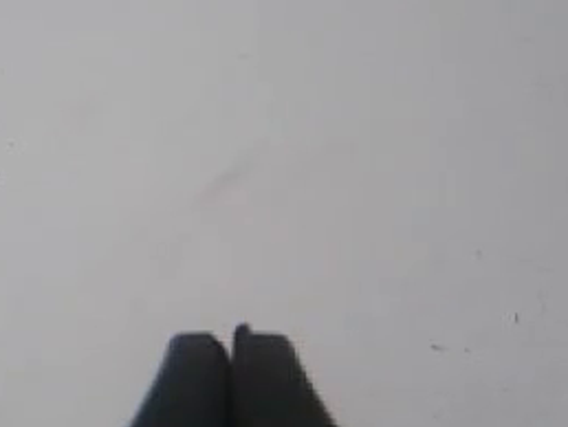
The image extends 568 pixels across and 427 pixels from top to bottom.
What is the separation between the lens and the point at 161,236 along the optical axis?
417 millimetres

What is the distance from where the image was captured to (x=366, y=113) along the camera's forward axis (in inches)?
20.51

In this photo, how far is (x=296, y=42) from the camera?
0.577 meters

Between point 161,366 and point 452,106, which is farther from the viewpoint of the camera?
point 452,106

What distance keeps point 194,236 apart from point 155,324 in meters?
0.054

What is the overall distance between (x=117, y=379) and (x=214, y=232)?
0.296ft

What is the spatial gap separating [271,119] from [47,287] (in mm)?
160

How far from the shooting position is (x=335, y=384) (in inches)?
14.42

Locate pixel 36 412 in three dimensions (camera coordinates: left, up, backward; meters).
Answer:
(0.076, -0.061, -0.335)

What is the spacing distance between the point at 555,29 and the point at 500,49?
0.055 metres

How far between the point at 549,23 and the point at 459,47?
0.078 m

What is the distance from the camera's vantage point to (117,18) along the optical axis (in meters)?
0.569

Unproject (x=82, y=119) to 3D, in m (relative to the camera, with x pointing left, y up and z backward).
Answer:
(0.090, 0.042, -0.478)

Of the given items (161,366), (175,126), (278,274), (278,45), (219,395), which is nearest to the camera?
(219,395)

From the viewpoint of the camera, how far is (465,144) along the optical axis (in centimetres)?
51.1

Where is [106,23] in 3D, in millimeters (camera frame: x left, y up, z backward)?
(94, 101, -565)

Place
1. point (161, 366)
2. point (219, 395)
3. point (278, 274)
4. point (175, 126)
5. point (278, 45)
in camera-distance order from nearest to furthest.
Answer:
point (219, 395)
point (161, 366)
point (278, 274)
point (175, 126)
point (278, 45)

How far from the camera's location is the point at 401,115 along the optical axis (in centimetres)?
52.6

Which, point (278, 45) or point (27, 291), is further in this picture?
point (278, 45)

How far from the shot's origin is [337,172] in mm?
474

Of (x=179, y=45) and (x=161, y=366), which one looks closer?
(x=161, y=366)

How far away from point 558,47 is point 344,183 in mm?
217

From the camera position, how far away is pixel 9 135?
459mm
